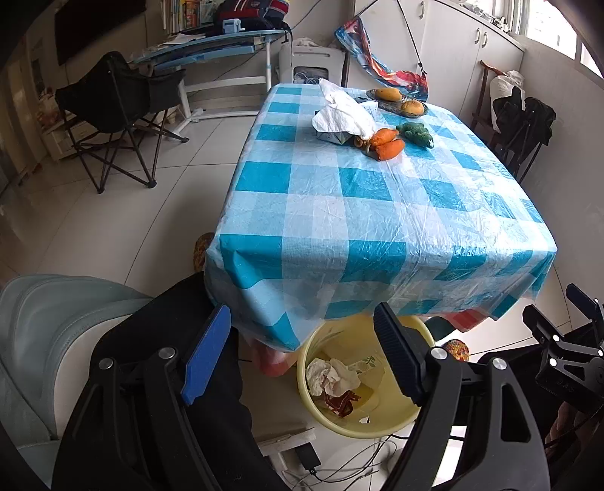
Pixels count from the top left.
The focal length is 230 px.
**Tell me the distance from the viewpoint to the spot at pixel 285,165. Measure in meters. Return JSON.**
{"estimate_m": 0.261}

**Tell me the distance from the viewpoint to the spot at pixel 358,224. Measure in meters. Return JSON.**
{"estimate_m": 0.207}

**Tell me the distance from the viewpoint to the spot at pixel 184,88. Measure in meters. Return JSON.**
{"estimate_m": 1.120}

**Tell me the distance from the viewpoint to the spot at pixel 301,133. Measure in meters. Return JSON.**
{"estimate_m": 0.315}

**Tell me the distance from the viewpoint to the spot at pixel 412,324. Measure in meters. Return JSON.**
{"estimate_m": 0.325}

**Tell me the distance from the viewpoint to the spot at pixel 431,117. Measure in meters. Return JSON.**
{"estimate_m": 0.424}

